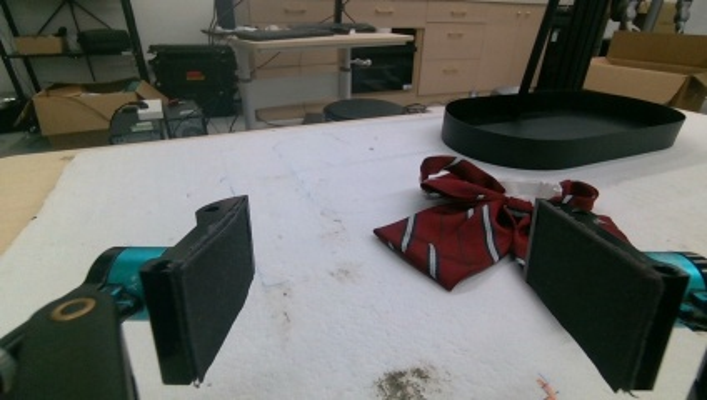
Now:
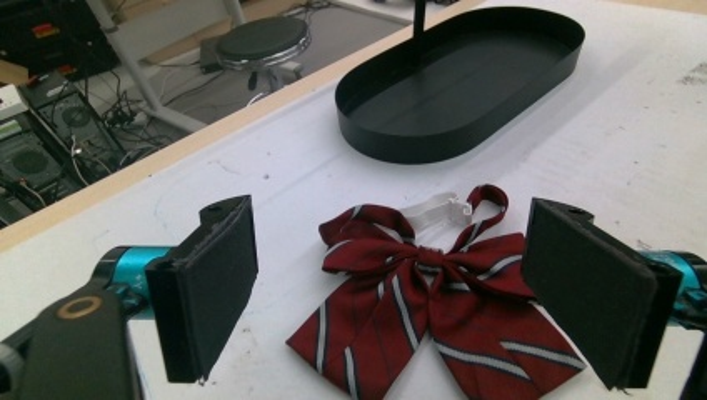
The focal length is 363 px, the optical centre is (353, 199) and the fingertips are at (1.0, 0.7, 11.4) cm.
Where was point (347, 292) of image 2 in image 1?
[436, 212]
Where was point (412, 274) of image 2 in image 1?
[501, 211]
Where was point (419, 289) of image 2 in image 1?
[505, 223]
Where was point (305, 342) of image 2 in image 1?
[392, 233]
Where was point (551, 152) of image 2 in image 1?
[644, 185]
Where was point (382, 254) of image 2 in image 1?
[475, 192]
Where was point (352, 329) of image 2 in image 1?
[437, 234]
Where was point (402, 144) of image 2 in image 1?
[496, 142]
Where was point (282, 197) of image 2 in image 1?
[383, 161]
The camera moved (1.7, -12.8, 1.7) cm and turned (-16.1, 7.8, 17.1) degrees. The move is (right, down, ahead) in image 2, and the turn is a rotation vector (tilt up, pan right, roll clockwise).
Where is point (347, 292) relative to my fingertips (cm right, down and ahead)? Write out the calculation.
Match in image 1: (436, 212)
Lens distortion: small
Without the rotation = (436, 212) rotated by (16.1, -7.8, -17.1) degrees = (373, 92)
Disparity in y = 92 − 292 = -200 px
Pixels from centre = 92 − 199 = -107 px
Depth = (focal length × move down − pixels from centre × move ahead) / disparity = (363 × (-12.8) − (-107) × 1.7) / (-200) = (-4646.4 − (-181.9)) / (-200) = -4464.5 / (-200) = 22.3 cm
Right of the camera = (x − centre x) × depth / focal length = (347 − 353) × 22.3 / 363 = -0.4 cm
Down from the camera = (y − centre y) × depth / focal length = (292 − 199) × 22.3 / 363 = 5.7 cm
Offset = (right, down, depth) − fingertips = (-0.4, 5.7, 22.3) − (1.0, 0.7, 11.4) = (-1.4, 5.0, 10.9) cm
Between the fingers? no
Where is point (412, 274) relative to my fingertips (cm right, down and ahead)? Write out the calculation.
Match in image 1: (501, 211)
Lens distortion: small
Without the rotation = (501, 211) rotated by (16.1, -7.8, -17.1) degrees = (434, 73)
Disparity in y = 73 − 274 = -201 px
Pixels from centre = 73 − 199 = -126 px
Depth = (focal length × move down − pixels from centre × move ahead) / disparity = (363 × (-12.8) − (-126) × 1.7) / (-201) = (-4646.4 − (-214.2)) / (-201) = -4432.2 / (-201) = 22.1 cm
Right of the camera = (x − centre x) × depth / focal length = (412 − 353) × 22.1 / 363 = 3.6 cm
Down from the camera = (y − centre y) × depth / focal length = (274 − 199) × 22.1 / 363 = 4.6 cm
Offset = (right, down, depth) − fingertips = (3.6, 4.6, 22.1) − (1.0, 0.7, 11.4) = (2.6, 3.9, 10.7) cm
Between the fingers? no
